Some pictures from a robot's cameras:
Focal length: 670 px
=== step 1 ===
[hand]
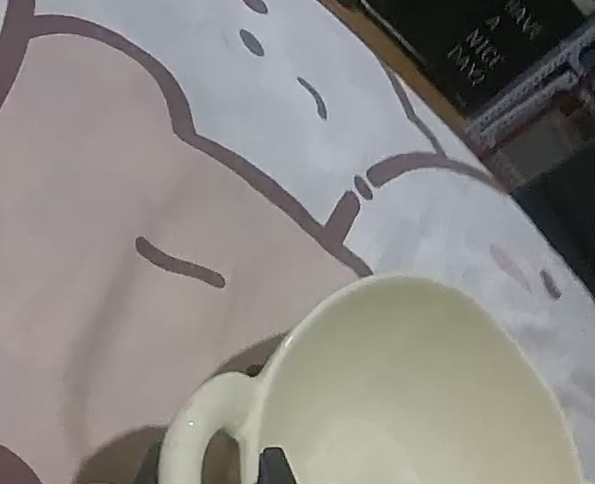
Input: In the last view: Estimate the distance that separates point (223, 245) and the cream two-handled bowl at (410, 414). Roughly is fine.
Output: 4 inches
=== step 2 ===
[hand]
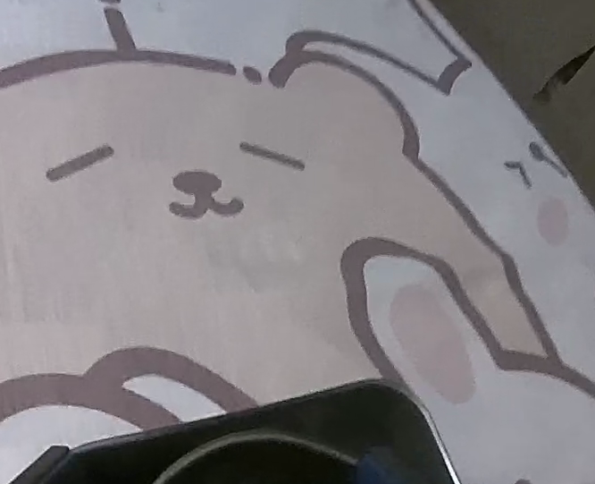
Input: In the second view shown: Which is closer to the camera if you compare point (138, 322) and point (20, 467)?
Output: point (20, 467)
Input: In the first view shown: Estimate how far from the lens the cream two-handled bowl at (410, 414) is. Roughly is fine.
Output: 9 inches
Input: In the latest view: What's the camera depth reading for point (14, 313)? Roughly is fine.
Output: 9 inches
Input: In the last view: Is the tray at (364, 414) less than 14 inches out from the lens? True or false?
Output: true
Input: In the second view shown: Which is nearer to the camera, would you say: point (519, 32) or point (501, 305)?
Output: point (501, 305)
